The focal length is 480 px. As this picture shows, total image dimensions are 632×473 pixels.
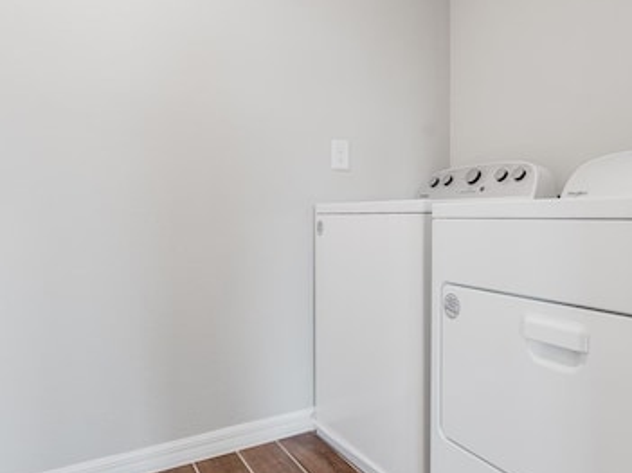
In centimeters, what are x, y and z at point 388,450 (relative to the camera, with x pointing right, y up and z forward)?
(21, -58, 135)

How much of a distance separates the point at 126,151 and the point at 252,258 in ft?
1.62

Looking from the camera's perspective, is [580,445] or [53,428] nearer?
[580,445]

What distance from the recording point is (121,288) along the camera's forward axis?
1.50 meters

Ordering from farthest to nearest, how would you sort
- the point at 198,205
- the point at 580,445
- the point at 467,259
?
the point at 198,205, the point at 467,259, the point at 580,445

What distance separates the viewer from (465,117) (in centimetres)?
192

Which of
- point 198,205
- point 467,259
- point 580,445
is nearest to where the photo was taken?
point 580,445

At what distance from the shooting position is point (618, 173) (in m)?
1.22

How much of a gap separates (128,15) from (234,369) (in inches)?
44.5

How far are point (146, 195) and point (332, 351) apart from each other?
2.47ft

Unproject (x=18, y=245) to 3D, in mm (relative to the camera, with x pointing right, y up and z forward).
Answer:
(-754, -15, 1397)

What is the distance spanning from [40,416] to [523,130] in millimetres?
1714

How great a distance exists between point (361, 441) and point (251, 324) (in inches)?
20.0

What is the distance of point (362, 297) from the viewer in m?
1.44

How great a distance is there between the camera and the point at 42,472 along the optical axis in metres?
1.46

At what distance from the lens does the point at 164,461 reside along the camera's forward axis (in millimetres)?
1581

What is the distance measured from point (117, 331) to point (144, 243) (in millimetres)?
259

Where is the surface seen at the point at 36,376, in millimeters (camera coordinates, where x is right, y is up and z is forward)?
(-717, -362, 1435)

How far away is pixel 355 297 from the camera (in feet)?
4.83

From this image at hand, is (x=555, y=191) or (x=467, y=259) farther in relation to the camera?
(x=555, y=191)

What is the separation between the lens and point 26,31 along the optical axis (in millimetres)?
1370

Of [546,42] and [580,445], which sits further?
[546,42]

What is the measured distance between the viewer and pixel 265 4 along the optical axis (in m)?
1.64
